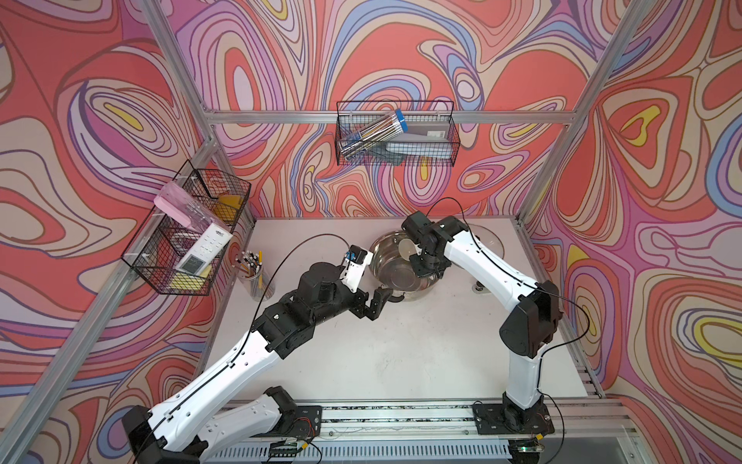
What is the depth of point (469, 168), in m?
1.091
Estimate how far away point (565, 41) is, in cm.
77.8
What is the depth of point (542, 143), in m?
1.006
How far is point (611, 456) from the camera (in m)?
0.717
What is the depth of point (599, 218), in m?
0.836
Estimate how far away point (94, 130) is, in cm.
56.5
